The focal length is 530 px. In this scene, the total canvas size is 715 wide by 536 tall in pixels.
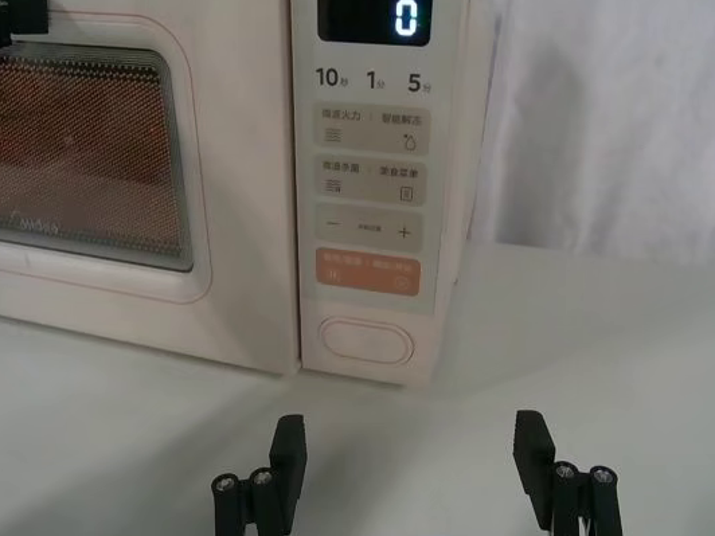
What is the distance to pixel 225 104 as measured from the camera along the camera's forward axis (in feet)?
0.897

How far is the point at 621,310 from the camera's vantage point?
42.8 cm

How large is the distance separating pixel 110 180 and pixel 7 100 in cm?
7.1

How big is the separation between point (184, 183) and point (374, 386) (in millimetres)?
170

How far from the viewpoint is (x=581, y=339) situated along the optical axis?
39.3 centimetres

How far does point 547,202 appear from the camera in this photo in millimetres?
592

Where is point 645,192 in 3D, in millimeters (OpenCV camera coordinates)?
(313, -82, 555)

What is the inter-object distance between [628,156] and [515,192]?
12.4 centimetres

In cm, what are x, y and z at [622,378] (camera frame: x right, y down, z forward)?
(18.1, 7.5, 35.3)

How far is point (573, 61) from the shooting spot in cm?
52.5

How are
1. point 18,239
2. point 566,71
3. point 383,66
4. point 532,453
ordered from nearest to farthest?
point 532,453 < point 383,66 < point 18,239 < point 566,71

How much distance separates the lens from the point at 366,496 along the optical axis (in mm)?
271

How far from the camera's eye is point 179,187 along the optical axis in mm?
307

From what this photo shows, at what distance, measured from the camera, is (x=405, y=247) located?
0.924 ft

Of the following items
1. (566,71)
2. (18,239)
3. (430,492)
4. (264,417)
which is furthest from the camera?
(566,71)

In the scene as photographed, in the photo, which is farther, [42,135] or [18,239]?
[18,239]

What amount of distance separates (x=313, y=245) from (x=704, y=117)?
457mm

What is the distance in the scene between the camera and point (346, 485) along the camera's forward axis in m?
0.276

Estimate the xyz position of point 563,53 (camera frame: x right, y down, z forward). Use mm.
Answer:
(212, -221, 524)

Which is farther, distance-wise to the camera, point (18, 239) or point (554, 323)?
point (554, 323)

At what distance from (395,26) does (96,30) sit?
157 mm

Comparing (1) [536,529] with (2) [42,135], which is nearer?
(1) [536,529]

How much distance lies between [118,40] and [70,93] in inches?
1.85
